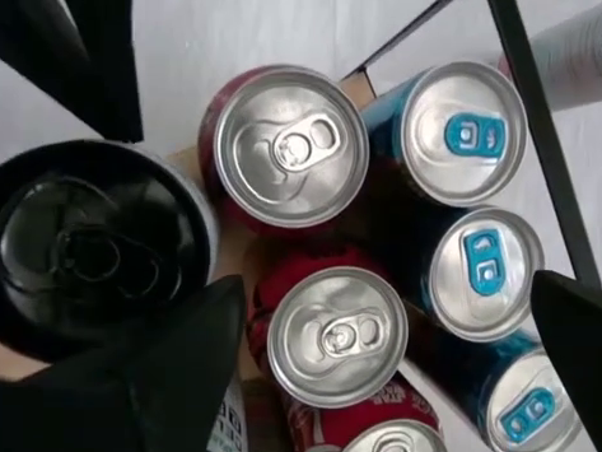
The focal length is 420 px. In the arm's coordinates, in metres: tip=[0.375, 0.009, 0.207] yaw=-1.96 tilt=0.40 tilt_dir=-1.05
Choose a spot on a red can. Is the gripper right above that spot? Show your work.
Red can: at (336, 334)
Where the gripper would land: (345, 272)
Offset right in the image ≈ -0.004 m
Offset up in the image ≈ -0.023 m
Image right, in the arm's axes = (cos(yaw), sin(yaw)) = (cos(-1.96), sin(-1.96)) = (-0.379, -0.925)
Image up, in the arm's axes = (-sin(yaw), cos(yaw)) = (0.925, -0.379)
Move = offset right · image right + offset up · image up = -0.004 · (-0.379, -0.925) + (-0.023) · (0.925, -0.379) = (-0.020, 0.012) m
New position = tip + move = (0.375, 0.009) + (-0.020, 0.012) = (0.355, 0.021) m
Distance to move = √((-0.020)² + 0.012²) = 0.023 m
Lined up (within 0.02 m)? 0.023 ≥ 0.02, so no
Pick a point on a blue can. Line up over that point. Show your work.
Blue can: at (483, 261)
Where the gripper would land: (345, 272)
Offset right in the image ≈ 0.052 m
Offset up in the image ≈ 0.003 m
Image right, in the arm's axes = (cos(yaw), sin(yaw)) = (cos(-1.96), sin(-1.96)) = (-0.379, -0.925)
Image up, in the arm's axes = (-sin(yaw), cos(yaw)) = (0.925, -0.379)
Move = offset right · image right + offset up · image up = 0.052 · (-0.379, -0.925) + 0.003 · (0.925, -0.379) = (-0.017, -0.049) m
New position = tip + move = (0.375, 0.009) + (-0.017, -0.049) = (0.358, -0.040) m
Distance to move = √((-0.017)² + (-0.049)²) = 0.052 m
Lined up before the move (within 0.02 m)? 0.052 ≥ 0.02, so no
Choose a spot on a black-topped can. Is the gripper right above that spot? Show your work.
Black-topped can: at (83, 248)
Where the gripper would land: (345, 272)
Offset right in the image ≈ -0.073 m
Offset up in the image ≈ 0.013 m
Image right, in the arm's axes = (cos(yaw), sin(yaw)) = (cos(-1.96), sin(-1.96)) = (-0.379, -0.925)
Image up, in the arm's axes = (-sin(yaw), cos(yaw)) = (0.925, -0.379)
Move = offset right · image right + offset up · image up = -0.073 · (-0.379, -0.925) + 0.013 · (0.925, -0.379) = (0.040, 0.063) m
New position = tip + move = (0.375, 0.009) + (0.040, 0.063) = (0.415, 0.072) m
Distance to move = √(0.040² + 0.063²) = 0.075 m
Lined up (within 0.02 m)? 0.075 ≥ 0.02, so no
